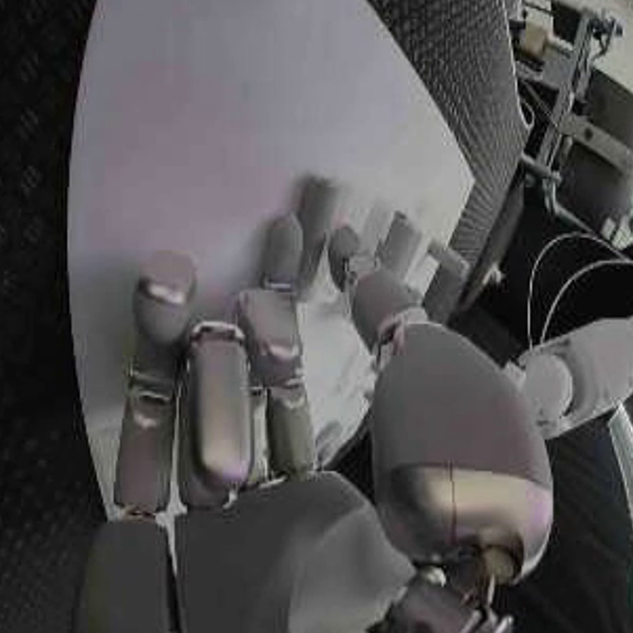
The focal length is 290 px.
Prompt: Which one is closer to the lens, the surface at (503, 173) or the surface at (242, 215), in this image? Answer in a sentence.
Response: In the comparison between the surface at (503, 173) and the surface at (242, 215), the closer to the camera is the surface at (242, 215).

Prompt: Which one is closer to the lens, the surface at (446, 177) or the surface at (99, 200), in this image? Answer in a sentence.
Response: In the comparison between the surface at (446, 177) and the surface at (99, 200), the closer to the camera is the surface at (99, 200).

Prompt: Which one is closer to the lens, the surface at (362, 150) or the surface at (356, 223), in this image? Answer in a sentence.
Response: In the comparison between the surface at (362, 150) and the surface at (356, 223), the closer to the camera is the surface at (362, 150).

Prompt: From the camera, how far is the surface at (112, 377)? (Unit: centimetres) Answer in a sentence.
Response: The surface at (112, 377) appears at a camera distance of 9.7 cm.

